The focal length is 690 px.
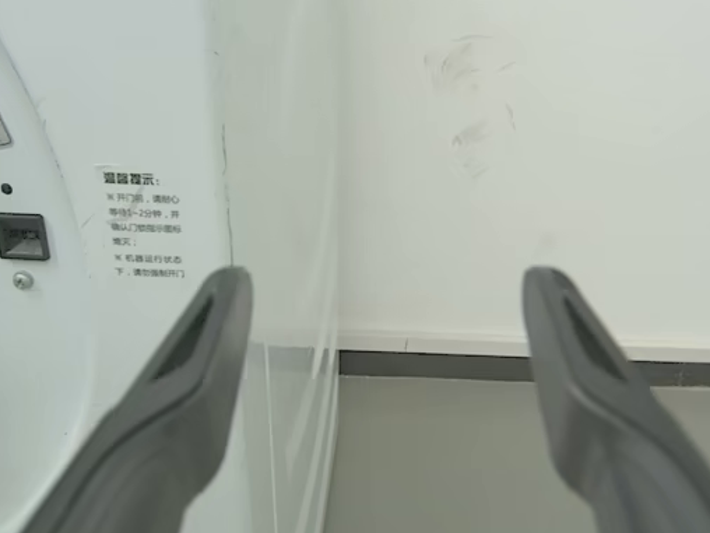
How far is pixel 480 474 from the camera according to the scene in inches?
34.28

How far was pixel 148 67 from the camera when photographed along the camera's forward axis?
0.258 m

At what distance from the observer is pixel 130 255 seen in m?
0.294

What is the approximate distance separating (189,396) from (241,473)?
0.274 meters

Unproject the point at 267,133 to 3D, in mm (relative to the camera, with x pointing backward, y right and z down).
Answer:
(-362, -46, -70)

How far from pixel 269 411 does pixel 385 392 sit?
0.658 meters

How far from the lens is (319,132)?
0.606 m

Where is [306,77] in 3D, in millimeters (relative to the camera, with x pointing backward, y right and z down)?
(-493, -35, -136)

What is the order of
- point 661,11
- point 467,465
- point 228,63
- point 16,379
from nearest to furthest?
point 228,63, point 16,379, point 661,11, point 467,465

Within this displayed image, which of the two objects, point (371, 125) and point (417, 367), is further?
point (417, 367)

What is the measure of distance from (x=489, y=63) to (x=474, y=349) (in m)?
0.410

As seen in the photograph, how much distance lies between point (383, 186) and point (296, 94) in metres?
0.482

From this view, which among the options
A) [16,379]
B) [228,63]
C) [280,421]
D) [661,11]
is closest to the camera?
[228,63]

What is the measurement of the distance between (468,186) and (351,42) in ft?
0.797

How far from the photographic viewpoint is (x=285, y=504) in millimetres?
473

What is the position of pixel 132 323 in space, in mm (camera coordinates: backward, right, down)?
(-309, -98, 25)

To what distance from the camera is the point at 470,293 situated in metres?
0.989

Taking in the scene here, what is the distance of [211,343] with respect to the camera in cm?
9.3

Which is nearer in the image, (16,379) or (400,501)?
(16,379)

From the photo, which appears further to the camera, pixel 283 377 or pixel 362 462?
pixel 362 462

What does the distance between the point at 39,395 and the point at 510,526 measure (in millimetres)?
601

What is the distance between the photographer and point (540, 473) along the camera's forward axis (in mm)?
872

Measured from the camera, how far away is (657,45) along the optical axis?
2.692 feet
